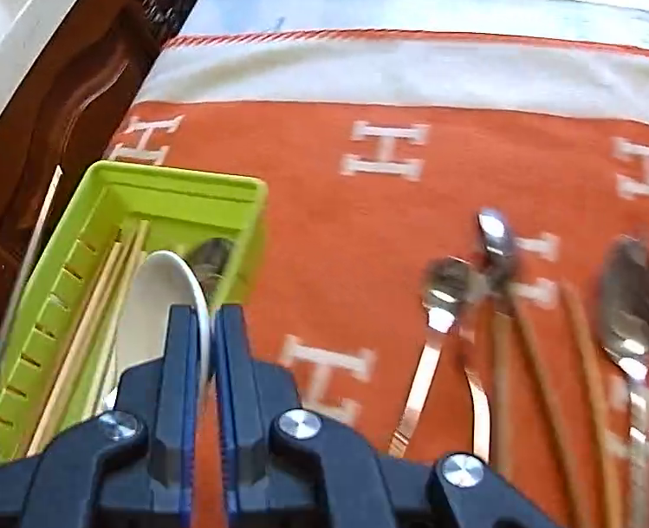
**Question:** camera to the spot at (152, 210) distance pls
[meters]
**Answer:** It's 0.318 m away.

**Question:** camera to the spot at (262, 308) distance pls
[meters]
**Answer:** It's 0.288 m away.

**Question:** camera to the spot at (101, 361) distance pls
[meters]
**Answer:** It's 0.280 m away.

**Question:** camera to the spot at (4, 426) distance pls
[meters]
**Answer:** It's 0.252 m away.

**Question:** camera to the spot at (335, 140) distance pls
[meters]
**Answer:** It's 0.332 m away.

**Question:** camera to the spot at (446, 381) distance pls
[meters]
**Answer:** It's 0.254 m away.

